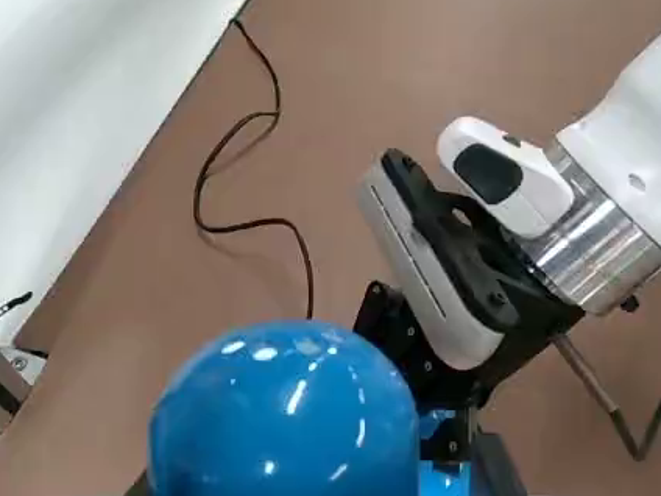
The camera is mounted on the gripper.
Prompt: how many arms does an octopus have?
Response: An octopus has eight arms.

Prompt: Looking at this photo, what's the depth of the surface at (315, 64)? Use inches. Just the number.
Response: 26.9

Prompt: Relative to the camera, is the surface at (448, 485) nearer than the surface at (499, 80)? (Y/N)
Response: Y

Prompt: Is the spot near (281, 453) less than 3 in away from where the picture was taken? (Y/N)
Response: N

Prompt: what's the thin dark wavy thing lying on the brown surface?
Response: a cable

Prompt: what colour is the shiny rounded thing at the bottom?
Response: blue

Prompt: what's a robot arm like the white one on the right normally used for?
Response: moving and handling objects

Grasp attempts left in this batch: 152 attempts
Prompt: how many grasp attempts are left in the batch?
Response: 152 attempts

